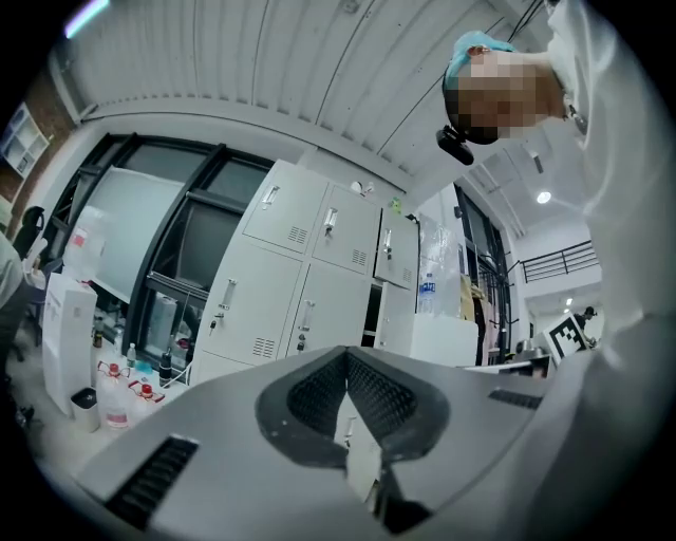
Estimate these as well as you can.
> Distance of pixel (402, 212) from the lens? Reply in plain English.
158 cm or so.
> depth of pixel (358, 235)
Reply in plain English.
It's 75 cm away.
> How far away does pixel (342, 131) sit from the point where this was shot? Reply in plain English.
Around 133 cm.
